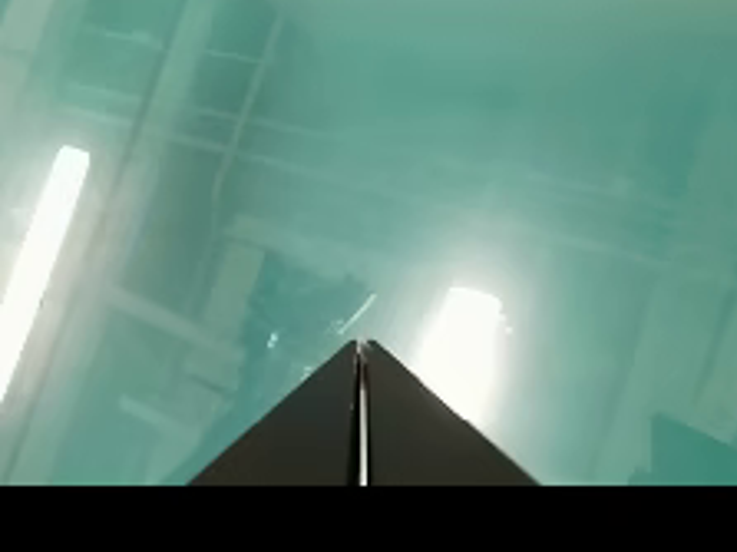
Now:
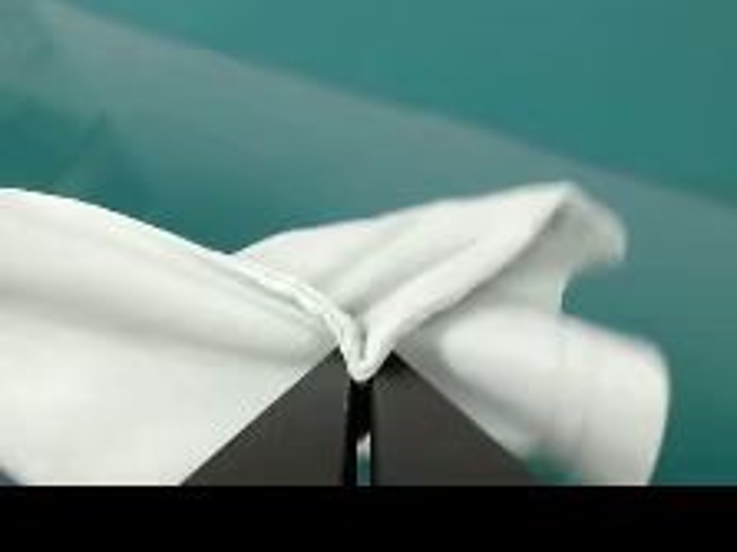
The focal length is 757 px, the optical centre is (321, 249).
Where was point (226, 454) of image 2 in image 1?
on the gripper
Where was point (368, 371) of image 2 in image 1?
moved
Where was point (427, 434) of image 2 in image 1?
on the gripper
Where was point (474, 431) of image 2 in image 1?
on the gripper
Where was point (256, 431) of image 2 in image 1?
on the gripper
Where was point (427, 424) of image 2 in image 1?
on the gripper
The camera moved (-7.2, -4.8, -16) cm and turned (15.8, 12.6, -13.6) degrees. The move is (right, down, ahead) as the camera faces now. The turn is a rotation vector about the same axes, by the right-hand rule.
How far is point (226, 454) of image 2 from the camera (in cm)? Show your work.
Match in image 1: it moves with the camera, so can't triangulate
Depth ≈ 11.3 cm
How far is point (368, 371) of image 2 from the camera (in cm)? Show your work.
Match in image 1: it moved, so can't triangulate
Depth ≈ 14.8 cm
